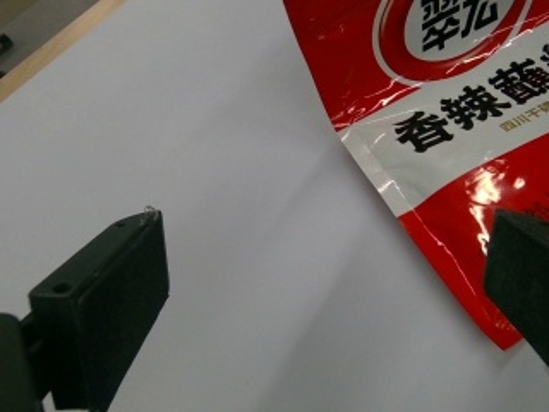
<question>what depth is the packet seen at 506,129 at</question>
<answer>17.5 centimeters</answer>
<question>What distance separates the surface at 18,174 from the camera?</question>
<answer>27.7 centimeters</answer>
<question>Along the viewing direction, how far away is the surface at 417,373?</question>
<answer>14.7 centimeters</answer>
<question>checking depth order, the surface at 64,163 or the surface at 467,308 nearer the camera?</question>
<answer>the surface at 467,308</answer>
